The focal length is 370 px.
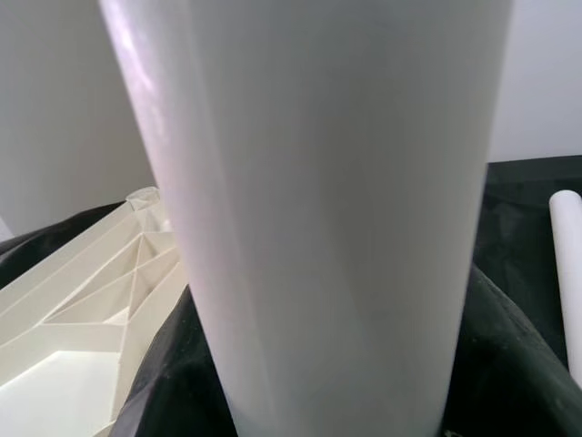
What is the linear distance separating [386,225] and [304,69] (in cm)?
2.4

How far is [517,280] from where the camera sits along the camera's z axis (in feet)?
1.163

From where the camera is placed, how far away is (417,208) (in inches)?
2.06

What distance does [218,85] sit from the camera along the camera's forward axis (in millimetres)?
45

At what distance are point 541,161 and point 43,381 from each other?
56.7 cm

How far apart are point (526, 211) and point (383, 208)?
50.9 cm

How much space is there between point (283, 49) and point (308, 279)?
31 millimetres

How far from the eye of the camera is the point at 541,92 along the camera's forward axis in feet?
1.422

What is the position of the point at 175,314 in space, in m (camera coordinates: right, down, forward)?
(-0.022, 0.019, 0.069)

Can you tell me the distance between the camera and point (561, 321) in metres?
0.300

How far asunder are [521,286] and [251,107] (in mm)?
383

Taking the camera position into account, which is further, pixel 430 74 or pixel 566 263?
pixel 566 263

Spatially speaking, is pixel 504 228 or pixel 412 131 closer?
pixel 412 131

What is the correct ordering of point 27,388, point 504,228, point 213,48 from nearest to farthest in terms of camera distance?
point 213,48, point 27,388, point 504,228

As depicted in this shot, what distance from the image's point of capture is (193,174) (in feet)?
0.168

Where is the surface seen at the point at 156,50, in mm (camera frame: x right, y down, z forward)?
(-17, -20, 45)

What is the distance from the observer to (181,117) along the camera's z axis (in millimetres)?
48

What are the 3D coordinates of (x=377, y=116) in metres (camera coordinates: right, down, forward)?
(0.011, -0.012, 0.046)

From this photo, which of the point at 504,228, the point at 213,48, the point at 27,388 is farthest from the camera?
the point at 504,228

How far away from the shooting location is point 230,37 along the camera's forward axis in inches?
1.65

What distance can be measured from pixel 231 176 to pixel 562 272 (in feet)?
1.318

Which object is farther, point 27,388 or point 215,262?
point 27,388

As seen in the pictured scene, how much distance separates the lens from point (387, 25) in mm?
42
